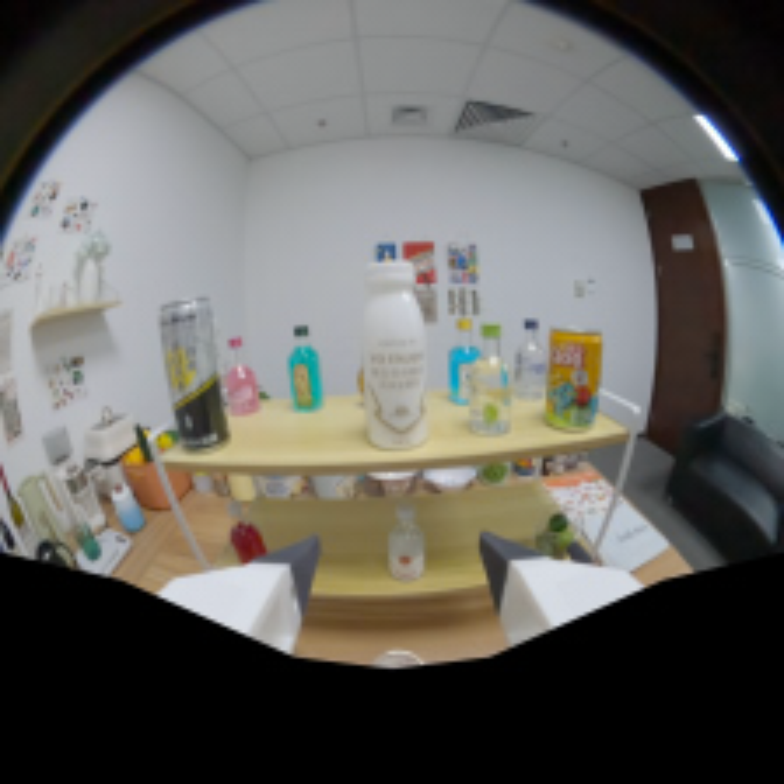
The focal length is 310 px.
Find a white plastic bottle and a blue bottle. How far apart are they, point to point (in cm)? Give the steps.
White plastic bottle: at (393, 337), depth: about 22.2 cm
Blue bottle: at (463, 355), depth: about 33.9 cm
Gap across the image: about 8.0 cm
Depth gap = 33.9 - 22.2 = 11.7 cm
Straight-line distance = sqrt(gap across the image^2 + depth gap^2) = sqrt(8.0^2 + 11.7^2) = 14.2 cm
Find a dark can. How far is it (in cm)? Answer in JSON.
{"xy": [187, 323], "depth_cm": 21.7}
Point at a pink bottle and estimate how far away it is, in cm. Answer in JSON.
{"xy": [239, 383], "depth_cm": 34.7}
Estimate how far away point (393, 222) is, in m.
1.83
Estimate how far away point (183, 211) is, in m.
1.06
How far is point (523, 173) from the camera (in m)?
1.71
